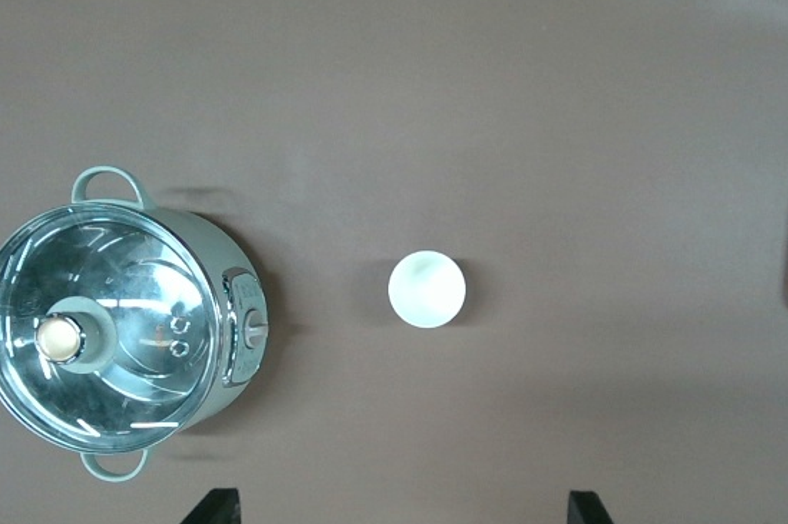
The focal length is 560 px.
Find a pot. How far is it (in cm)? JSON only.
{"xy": [85, 361], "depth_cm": 48.1}
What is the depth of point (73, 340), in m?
0.47
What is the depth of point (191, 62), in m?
0.63
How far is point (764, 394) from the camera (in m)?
0.63
